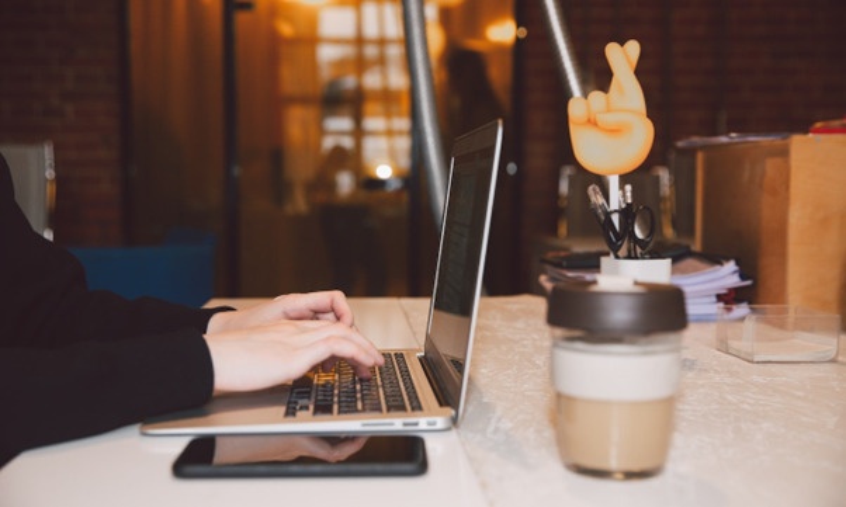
(1) check: width of the crossed fingers emoji figure < 20 cm? True or false?
Solution: True
(2) How wide do my fingers need to spread to hold the reusable coffee cup?
Solution: 7.9 cm
(3) Which is at less depth: the laptop keyboard or the black cup lid?
Solution: The black cup lid
(4) What's the distance from my viewpoint to the crossed fingers emoji figure?
Solution: 117.4 cm
